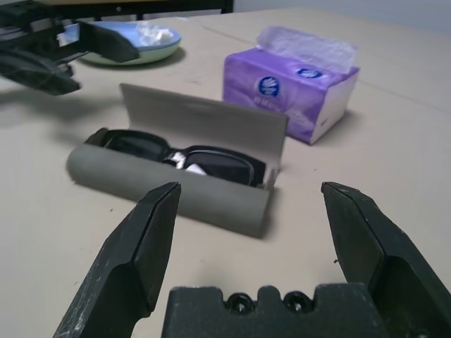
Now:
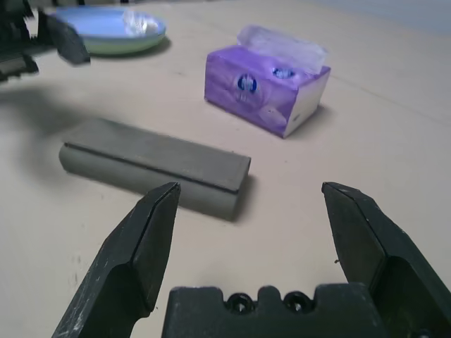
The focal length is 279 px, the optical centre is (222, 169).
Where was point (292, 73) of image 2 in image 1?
[319, 73]
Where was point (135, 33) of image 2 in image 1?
[150, 43]
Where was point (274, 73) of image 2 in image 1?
[299, 73]
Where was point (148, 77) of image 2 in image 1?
[163, 86]
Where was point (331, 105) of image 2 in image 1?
[359, 110]
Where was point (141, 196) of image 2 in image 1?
hidden
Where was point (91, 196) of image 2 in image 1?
[99, 209]
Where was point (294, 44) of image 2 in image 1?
[320, 43]
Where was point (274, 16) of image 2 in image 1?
[290, 26]
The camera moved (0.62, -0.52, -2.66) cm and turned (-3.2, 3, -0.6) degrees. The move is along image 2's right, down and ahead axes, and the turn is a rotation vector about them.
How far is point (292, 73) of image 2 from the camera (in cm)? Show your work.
Same point in image 1: (319, 73)
Lens distortion: small
With the camera's turn undone = (319, 73) rotated by (3.2, -3, 0.6) degrees = (306, 58)
Disparity in y = 58 - 73 = -15 px
Pixels from centre = 58 - 169 = -111 px
Depth = (focal length * move down - pixels from centre * move ahead) / disparity = (279 * (-0.52) - (-111) * (-2.66)) / (-15) = (-145.08 - 295.26) / (-15) = -440.34 / (-15) = 29.4 cm
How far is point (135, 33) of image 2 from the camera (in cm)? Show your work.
Same point in image 1: (150, 43)
Lens distortion: small
With the camera's turn undone = (150, 43) rotated by (3.2, -3, 0.6) degrees = (133, 21)
Disparity in y = 21 - 33 = -12 px
Pixels from centre = 21 - 169 = -148 px
Depth = (focal length * move down - pixels from centre * move ahead) / disparity = (279 * (-0.52) - (-148) * (-2.66)) / (-12) = (-145.08 - 393.68) / (-12) = -538.76 / (-12) = 44.9 cm
